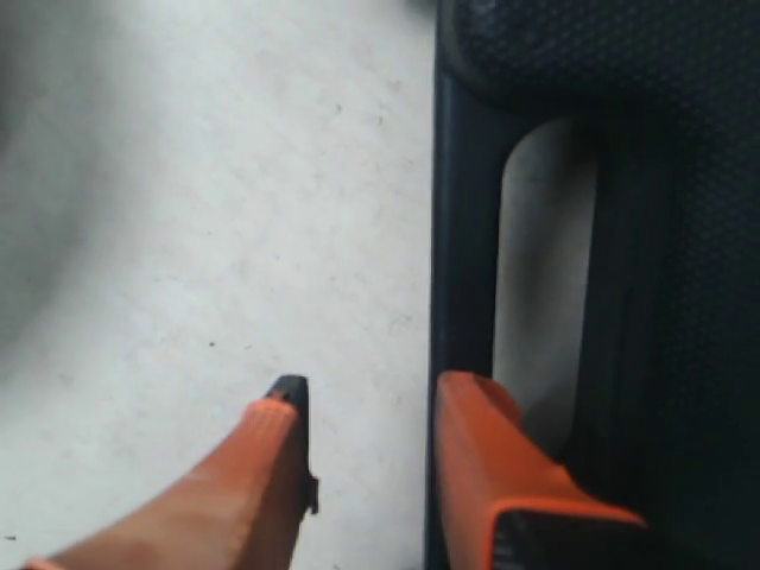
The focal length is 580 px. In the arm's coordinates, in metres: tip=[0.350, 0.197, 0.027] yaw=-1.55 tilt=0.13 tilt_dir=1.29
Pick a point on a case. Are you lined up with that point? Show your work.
Case: pixel (665, 178)
Spot straight below the gripper: (390, 344)
Error right in the image ≈ 0.047 m
Error up in the image ≈ 0.051 m
Image right, in the arm's axes = (cos(yaw), sin(yaw)) = (cos(-1.55), sin(-1.55)) = (0.021, -1.000)
Image up, in the arm's axes = (-sin(yaw), cos(yaw)) = (1.000, 0.021)
Move = error right · image right + error up · image up = 0.047 · (0.021, -1.000) + 0.051 · (1.000, 0.021) = (0.052, -0.046) m
Target = tip + move = (0.350, 0.197) + (0.052, -0.046) = (0.402, 0.151) m
Length of the move = √(0.052² + (-0.046)²) = 0.069 m
Lined up (within 0.02 m)? 0.069 ≥ 0.02, so no
